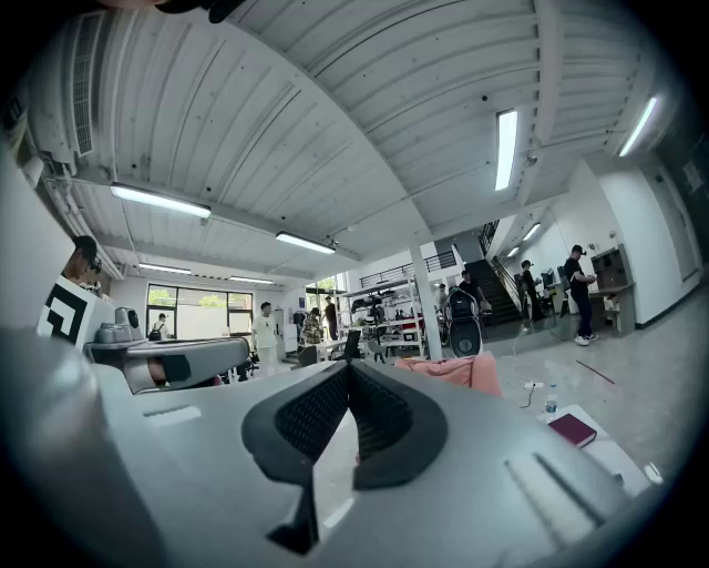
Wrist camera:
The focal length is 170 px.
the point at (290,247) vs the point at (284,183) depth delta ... 1.6 meters
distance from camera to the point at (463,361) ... 0.8 meters
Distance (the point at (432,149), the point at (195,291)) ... 6.3 meters
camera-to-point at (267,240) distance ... 2.9 meters
